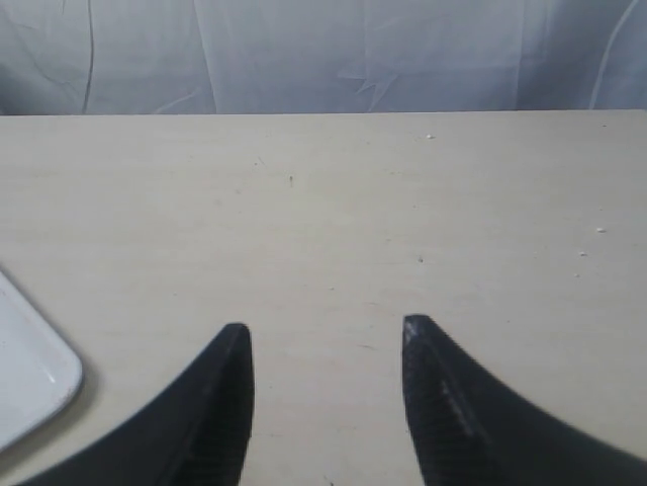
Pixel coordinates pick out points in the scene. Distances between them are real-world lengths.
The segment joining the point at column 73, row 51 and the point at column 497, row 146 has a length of 0.65 m.
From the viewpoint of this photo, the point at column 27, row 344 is 0.34 m away.
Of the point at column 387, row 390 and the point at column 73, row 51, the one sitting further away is the point at column 73, row 51.
